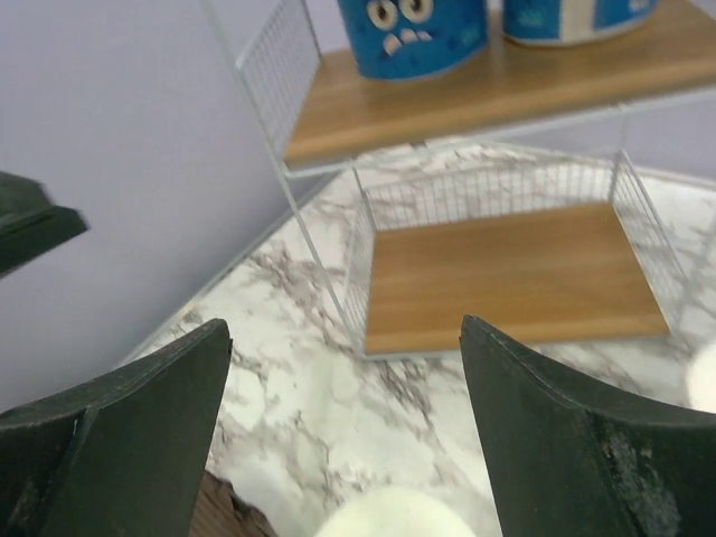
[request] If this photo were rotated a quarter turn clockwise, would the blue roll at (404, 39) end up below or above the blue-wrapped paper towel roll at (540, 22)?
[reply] Above.
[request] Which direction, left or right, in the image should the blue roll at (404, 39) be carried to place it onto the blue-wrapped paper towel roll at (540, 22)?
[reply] Right.
